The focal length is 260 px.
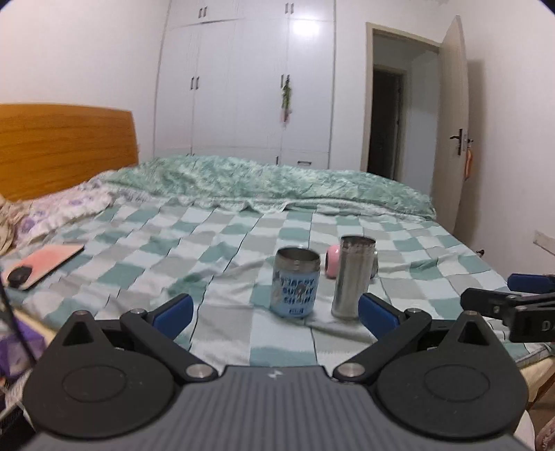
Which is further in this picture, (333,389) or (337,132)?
(337,132)

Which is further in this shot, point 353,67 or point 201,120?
point 201,120

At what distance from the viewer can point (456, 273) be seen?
23.03 inches

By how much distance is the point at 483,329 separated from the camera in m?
0.067

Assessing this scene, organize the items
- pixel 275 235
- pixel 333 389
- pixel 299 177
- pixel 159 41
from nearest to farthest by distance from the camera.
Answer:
1. pixel 333 389
2. pixel 275 235
3. pixel 299 177
4. pixel 159 41

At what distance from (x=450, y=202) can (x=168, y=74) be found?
2726mm

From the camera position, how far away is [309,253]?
0.456m

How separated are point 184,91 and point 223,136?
62.5 centimetres

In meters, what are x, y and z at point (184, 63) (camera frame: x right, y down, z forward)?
(-0.890, -1.624, 1.997)

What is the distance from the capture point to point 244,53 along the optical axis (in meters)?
1.939

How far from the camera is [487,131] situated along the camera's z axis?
1.441 metres

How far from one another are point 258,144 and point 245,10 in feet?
4.620

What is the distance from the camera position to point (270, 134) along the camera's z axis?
2.158 meters

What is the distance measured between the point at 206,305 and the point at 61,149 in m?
1.378

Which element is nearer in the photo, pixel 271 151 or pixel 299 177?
pixel 299 177

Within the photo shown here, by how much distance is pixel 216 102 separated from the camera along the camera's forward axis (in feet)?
6.907

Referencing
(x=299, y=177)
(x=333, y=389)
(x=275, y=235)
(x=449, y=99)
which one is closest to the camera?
(x=333, y=389)

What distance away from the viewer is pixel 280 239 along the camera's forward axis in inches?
30.94

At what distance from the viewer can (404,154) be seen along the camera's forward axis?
3078 mm

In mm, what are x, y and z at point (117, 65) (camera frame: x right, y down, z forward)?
(-1257, -1316, 1445)

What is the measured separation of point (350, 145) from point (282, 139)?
59.6 cm

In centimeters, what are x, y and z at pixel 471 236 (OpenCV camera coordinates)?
(163.8, 3.3, 174.3)

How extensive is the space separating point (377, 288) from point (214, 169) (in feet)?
3.402
